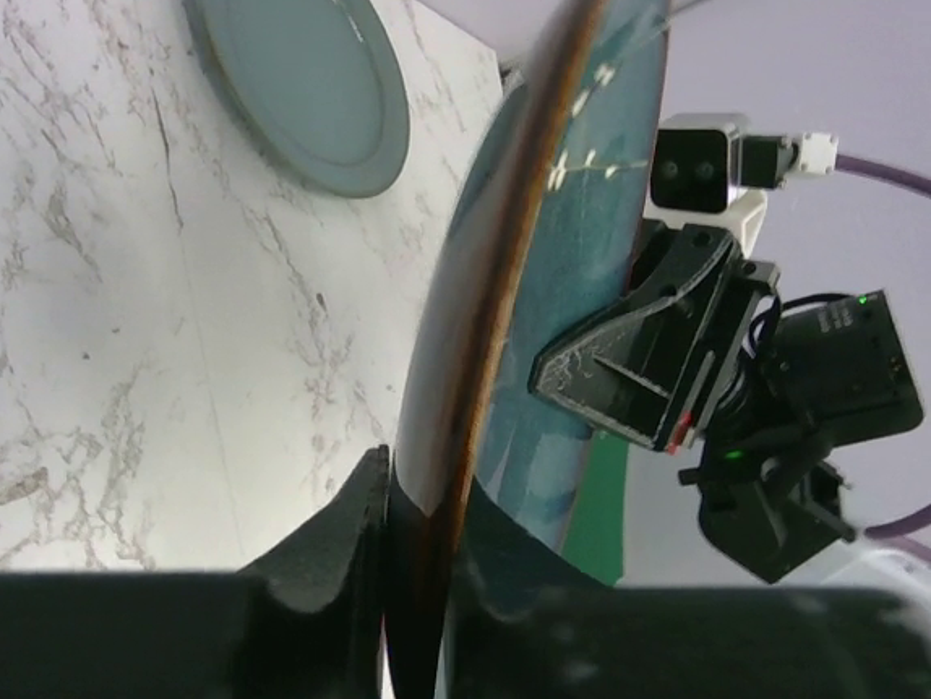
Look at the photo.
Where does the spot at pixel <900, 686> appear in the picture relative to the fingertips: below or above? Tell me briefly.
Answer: The spot at pixel <900, 686> appears below the fingertips in the picture.
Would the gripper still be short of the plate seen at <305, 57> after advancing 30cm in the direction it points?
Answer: Yes
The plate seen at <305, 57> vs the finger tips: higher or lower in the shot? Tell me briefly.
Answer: In the shot, the plate seen at <305, 57> appears higher than the finger tips.
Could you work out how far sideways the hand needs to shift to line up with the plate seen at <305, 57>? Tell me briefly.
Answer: About 8.8cm left, I think.
